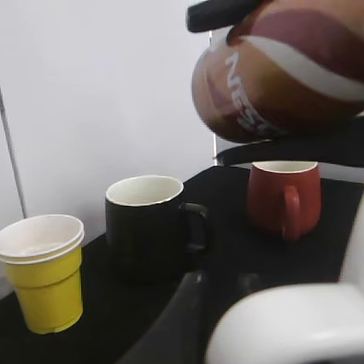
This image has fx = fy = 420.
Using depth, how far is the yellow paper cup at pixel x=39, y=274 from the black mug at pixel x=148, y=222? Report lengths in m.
0.111
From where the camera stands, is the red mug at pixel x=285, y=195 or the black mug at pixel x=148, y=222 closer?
black mug
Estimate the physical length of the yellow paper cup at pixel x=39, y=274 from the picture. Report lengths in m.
0.104
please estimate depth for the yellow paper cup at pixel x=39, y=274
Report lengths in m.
0.340
